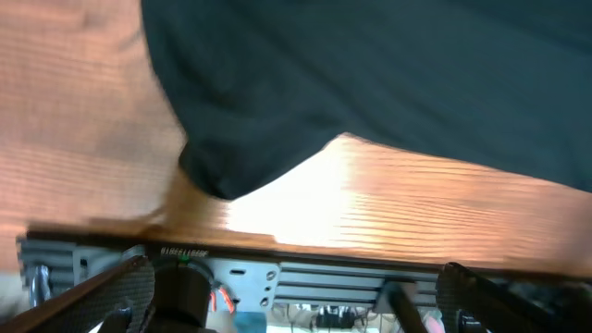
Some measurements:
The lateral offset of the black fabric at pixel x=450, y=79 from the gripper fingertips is 149 mm to the right.
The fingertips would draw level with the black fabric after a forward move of 228 mm.
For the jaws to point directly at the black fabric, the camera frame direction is up.
